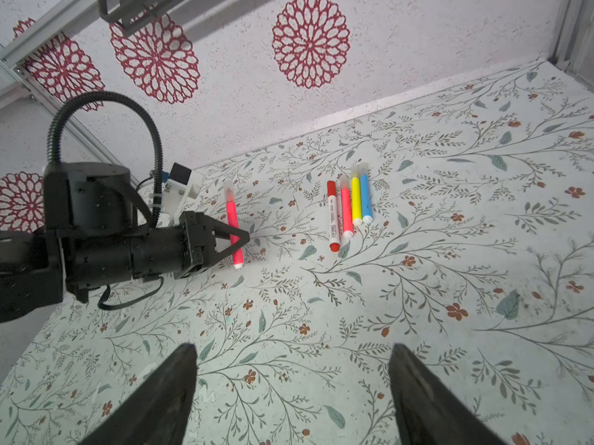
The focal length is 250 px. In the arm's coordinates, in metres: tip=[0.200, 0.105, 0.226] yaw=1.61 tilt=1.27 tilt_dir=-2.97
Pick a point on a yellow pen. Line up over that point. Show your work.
Yellow pen: at (356, 169)
Going straight down, the gripper lands at: (384, 427)
Gap right in the image ≈ 0.044 m (measured parallel to the ground, though from here the point appears left of the landing spot)
Gap up in the image ≈ 0.358 m
Image right, in the arm's axes = (cos(yaw), sin(yaw)) = (cos(1.61), sin(1.61)) = (-0.039, 0.999)
Image up, in the arm's axes = (-sin(yaw), cos(yaw)) = (-0.999, -0.039)
Move = gap right × image right + gap up × image up = 0.044 × (-0.039, 0.999) + 0.358 × (-0.999, -0.039) = (-0.359, 0.030) m
Target = tip + move = (0.200, 0.105) + (-0.359, 0.030) = (-0.159, 0.135) m
Length of the move = √((-0.359)² + 0.030²) = 0.360 m
Already lined up (within 0.02 m)? 0.360 ≥ 0.02, so no
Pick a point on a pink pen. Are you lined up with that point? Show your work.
Pink pen: at (348, 234)
Going straight down, the gripper lands at: (384, 427)
Gap right in the image ≈ 0.006 m (measured parallel to the ground, though from here the point appears left of the landing spot)
Gap up in the image ≈ 0.222 m
Image right, in the arm's axes = (cos(yaw), sin(yaw)) = (cos(1.61), sin(1.61)) = (-0.039, 0.999)
Image up, in the arm's axes = (-sin(yaw), cos(yaw)) = (-0.999, -0.039)
Move = gap right × image right + gap up × image up = 0.006 × (-0.039, 0.999) + 0.222 × (-0.999, -0.039) = (-0.222, -0.003) m
Target = tip + move = (0.200, 0.105) + (-0.222, -0.003) = (-0.022, 0.102) m
Length of the move = √((-0.222)² + (-0.003)²) = 0.222 m
Lined up (within 0.02 m)? 0.222 ≥ 0.02, so no
